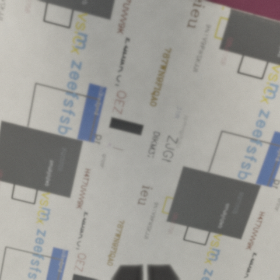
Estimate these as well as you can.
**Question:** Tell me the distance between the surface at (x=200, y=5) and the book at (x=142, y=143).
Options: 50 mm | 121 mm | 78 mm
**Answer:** 50 mm

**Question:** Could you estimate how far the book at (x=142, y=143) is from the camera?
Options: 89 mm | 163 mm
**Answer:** 163 mm

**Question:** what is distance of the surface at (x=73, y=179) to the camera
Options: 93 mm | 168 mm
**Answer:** 168 mm

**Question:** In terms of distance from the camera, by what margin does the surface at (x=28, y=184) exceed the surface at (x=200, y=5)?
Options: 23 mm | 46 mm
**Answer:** 23 mm

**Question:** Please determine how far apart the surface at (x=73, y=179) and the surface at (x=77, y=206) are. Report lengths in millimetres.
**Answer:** 11 mm

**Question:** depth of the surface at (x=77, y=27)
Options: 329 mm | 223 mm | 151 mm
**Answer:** 151 mm

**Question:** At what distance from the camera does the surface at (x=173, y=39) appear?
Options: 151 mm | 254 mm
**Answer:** 151 mm

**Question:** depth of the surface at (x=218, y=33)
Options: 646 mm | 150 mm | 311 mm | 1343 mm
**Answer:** 150 mm

